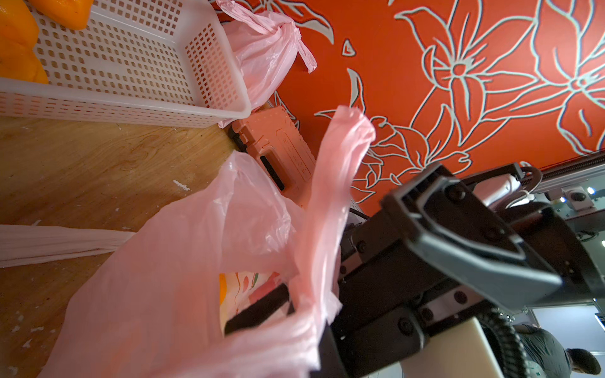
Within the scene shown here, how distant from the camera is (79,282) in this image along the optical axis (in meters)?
0.237

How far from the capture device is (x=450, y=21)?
1.632 feet

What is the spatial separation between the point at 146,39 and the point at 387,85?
573 mm

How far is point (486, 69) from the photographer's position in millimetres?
522

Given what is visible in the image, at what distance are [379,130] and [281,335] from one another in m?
0.685

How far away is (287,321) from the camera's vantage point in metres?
0.073

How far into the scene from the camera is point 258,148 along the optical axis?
0.455 meters

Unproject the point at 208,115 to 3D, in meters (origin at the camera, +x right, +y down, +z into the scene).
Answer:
(-0.153, -0.098, 0.330)

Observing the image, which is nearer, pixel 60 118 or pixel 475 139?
pixel 60 118

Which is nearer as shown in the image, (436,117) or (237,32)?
(237,32)

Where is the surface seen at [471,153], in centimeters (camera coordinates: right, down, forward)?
(49.3, -8.1, 63.2)

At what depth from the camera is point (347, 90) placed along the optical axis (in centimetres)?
64.3

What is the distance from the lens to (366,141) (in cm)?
10.7

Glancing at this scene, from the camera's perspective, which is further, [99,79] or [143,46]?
[143,46]

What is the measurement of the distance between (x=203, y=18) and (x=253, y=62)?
0.140m

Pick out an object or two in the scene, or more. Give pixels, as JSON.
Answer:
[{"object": "orange", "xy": [222, 287]}]

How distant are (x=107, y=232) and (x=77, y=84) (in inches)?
8.13

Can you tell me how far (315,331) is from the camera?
2.78 inches
